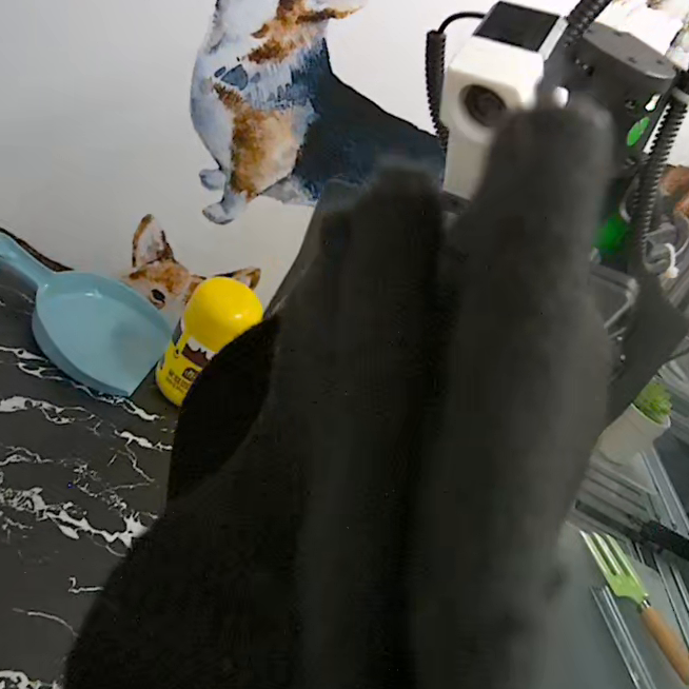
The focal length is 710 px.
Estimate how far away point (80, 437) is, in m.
0.611
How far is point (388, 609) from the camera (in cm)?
7.9
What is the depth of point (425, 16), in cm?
69.3
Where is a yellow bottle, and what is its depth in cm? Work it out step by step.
Pixel: (222, 311)
Endpoints: (157, 380), (245, 286)
Span in the image = √((245 - 157)² + (380 - 286)²) = 129 px
Physical span ≈ 12.3 cm
Depth = focal length × physical span / span in the image = 710 × 12.3 / 129 = 67.7 cm
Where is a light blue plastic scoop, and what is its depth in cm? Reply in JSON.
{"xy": [102, 333], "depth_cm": 72.3}
